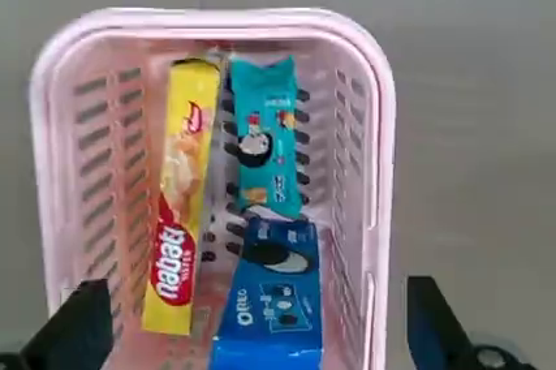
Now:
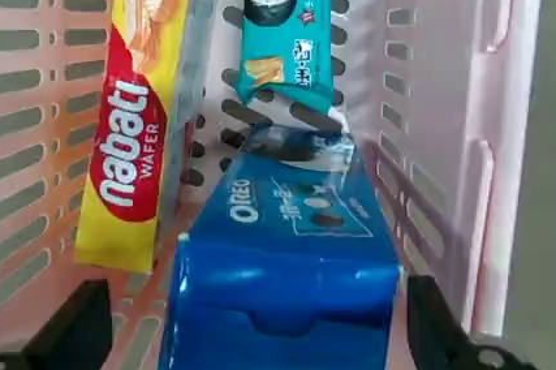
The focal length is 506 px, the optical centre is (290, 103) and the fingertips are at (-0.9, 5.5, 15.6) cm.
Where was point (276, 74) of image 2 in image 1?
[262, 198]
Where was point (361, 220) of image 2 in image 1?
[307, 316]
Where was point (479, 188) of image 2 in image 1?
[368, 297]
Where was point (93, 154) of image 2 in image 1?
[151, 265]
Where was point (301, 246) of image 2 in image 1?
[274, 341]
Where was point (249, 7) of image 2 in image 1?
[242, 154]
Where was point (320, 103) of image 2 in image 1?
[292, 210]
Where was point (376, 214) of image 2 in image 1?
[316, 308]
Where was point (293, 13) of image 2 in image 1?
[270, 158]
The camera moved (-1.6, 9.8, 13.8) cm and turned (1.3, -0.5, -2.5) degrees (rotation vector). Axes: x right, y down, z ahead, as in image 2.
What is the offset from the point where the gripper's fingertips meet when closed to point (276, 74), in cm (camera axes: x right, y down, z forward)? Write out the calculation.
Match in image 1: (262, 198)
Lens distortion: small
Corrected for the turn = (262, 198) rotated by (-1.3, 0.5, 2.5) degrees = (262, 209)
Parallax in y = 209 - 74 = 135 px
Pixels from centre = 209 - 103 = 106 px
Depth = (focal length * move down - pixels from centre * move ahead) / parallax = (506 * 9.8 - 106 * 13.8) / 135 = (4958.8 - 1462.8) / 135 = 3496 / 135 = 25.9 cm
Right of the camera = (x - centre x) * depth / focal length = (276 - 290) * 25.9 / 506 = -0.7 cm
Down from the camera = (y - centre y) * depth / focal length = (74 - 103) * 25.9 / 506 = -1.5 cm
Offset = (right, down, depth) - fingertips = (-0.7, -1.5, 25.9) - (-0.9, 5.5, 15.6) = (0.2, -7.0, 10.3) cm
Between the fingers? no
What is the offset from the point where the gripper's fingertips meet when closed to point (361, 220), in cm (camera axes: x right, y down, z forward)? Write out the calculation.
Match in image 1: (307, 316)
Lens distortion: small
Corrected for the turn = (307, 316) rotated by (-1.3, 0.5, 2.5) degrees = (302, 330)
Parallax in y = 330 - 220 = 110 px
Pixels from centre = 330 - 103 = 227 px
Depth = (focal length * move down - pixels from centre * move ahead) / parallax = (506 * 9.8 - 227 * 13.8) / 110 = (4958.8 - 3132.6) / 110 = 1826.2 / 110 = 16.6 cm
Right of the camera = (x - centre x) * depth / focal length = (361 - 290) * 16.6 / 506 = 2.3 cm
Down from the camera = (y - centre y) * depth / focal length = (220 - 103) * 16.6 / 506 = 3.8 cm
Offset = (right, down, depth) - fingertips = (2.3, 3.8, 16.6) - (-0.9, 5.5, 15.6) = (3.2, -1.7, 1.0) cm
Between the fingers? maybe
